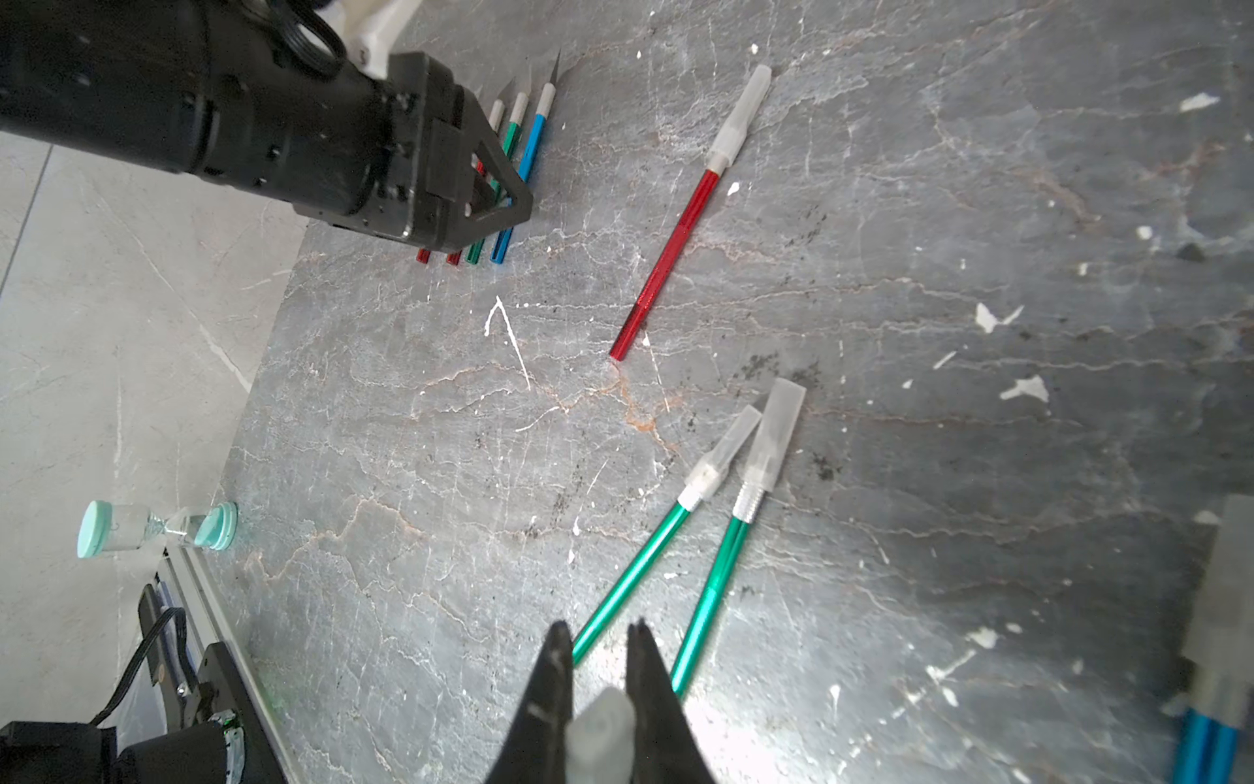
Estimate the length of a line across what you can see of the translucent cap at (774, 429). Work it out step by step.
Physical size ≈ 4.0 cm
Edge pixels: (755, 488), (791, 381)
Size in pixels = √((791 - 755)² + (488 - 381)²) = 113 px
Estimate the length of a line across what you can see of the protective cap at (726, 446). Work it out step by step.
Physical size ≈ 4.7 cm
Edge pixels: (685, 508), (753, 406)
Size in pixels = √((753 - 685)² + (508 - 406)²) = 123 px
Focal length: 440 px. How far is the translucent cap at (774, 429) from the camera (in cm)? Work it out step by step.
Distance = focal length × physical size / size in pixels = 440 × 4.0 / 113 = 15.6 cm
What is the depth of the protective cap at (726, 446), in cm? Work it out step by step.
Distance = focal length × physical size / size in pixels = 440 × 4.7 / 123 = 16.8 cm
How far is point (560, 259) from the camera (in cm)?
26.0
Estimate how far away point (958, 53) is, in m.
0.166
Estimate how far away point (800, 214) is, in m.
0.187
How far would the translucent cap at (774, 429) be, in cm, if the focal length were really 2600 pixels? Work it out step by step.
Distance = focal length × physical size / size in pixels = 2600 × 4.0 / 113 = 92.0 cm
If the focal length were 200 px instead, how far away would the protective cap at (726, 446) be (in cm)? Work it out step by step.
Distance = focal length × physical size / size in pixels = 200 × 4.7 / 123 = 7.6 cm
